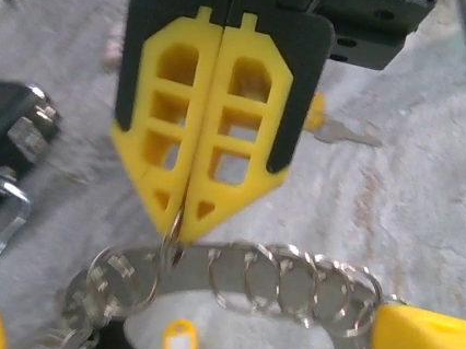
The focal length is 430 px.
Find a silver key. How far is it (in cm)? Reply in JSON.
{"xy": [333, 131], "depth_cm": 35.6}
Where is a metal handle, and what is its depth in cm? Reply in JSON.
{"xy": [2, 184], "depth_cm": 39.3}
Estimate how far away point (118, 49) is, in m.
0.508
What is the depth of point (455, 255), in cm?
26.4
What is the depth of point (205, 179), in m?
0.117
